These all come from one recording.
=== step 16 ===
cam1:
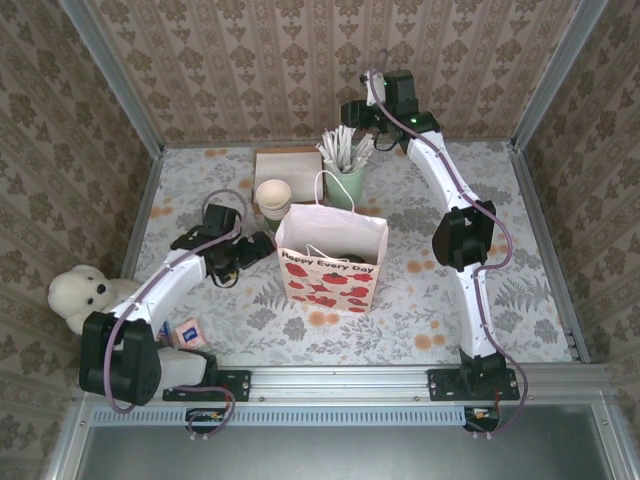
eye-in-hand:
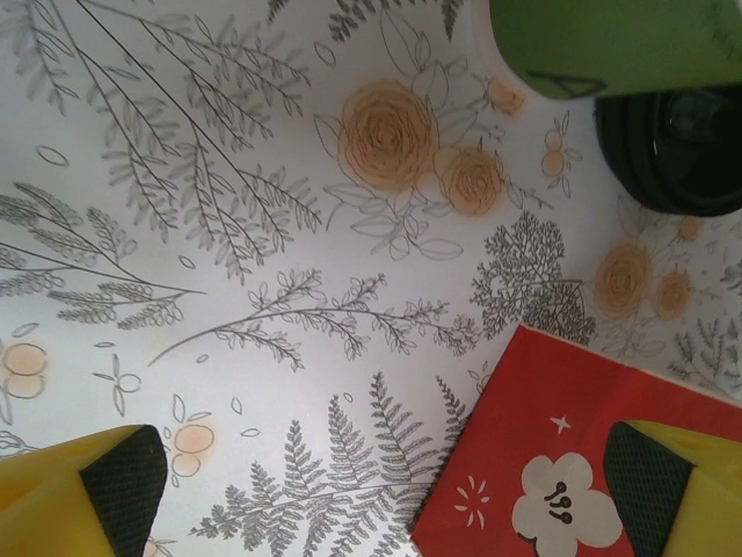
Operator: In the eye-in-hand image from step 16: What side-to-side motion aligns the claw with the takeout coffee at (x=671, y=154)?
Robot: 128 millimetres to the right
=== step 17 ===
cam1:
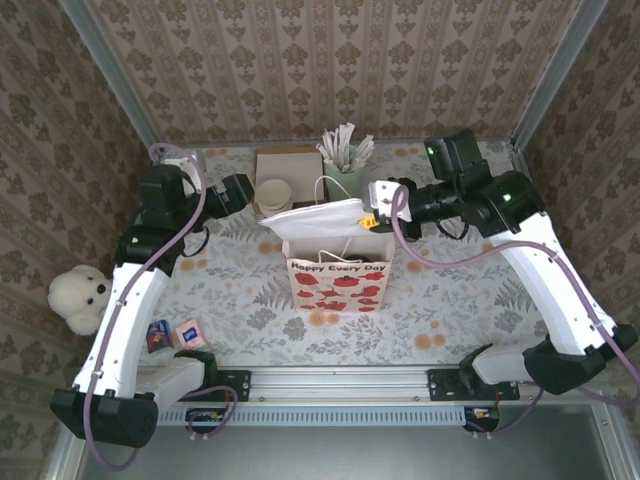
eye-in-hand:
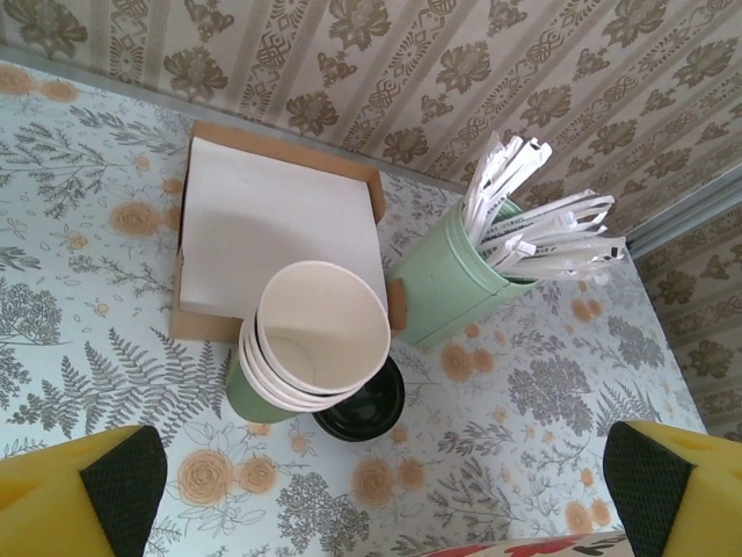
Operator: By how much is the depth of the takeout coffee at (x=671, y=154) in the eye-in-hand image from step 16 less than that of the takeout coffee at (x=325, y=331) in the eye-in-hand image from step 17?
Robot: 157 millimetres
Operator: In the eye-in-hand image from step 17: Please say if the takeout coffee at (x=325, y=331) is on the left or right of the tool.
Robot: left
